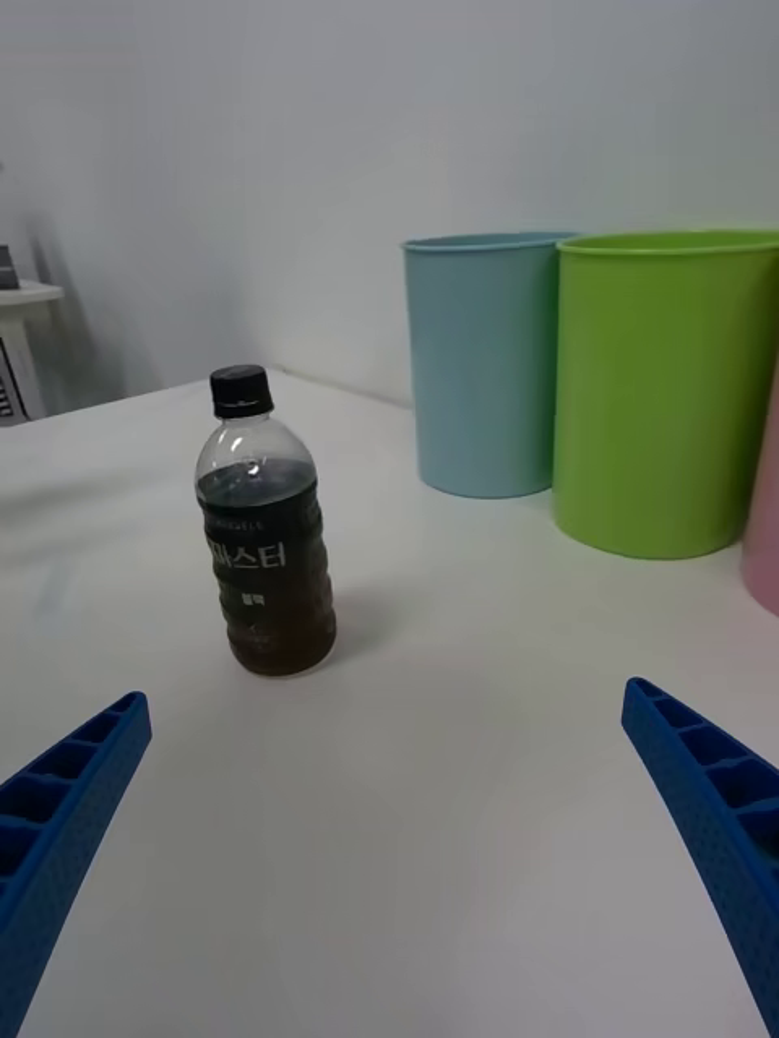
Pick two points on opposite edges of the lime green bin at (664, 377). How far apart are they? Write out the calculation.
Real size ≈ 26.6 cm
Opposite edges: (662, 557), (669, 233)
Apparent size = sqrt((669 - 662)^2 + (557 - 233)^2) = 324 px
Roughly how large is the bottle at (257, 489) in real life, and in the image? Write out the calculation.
Real size ≈ 18.2 cm
Opposite edges: (241, 367), (281, 673)
Apparent size = sqrt((281 - 241)^2 + (673 - 367)^2) = 309 px
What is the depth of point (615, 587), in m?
0.460
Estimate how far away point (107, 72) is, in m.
1.202
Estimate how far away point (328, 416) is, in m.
0.867
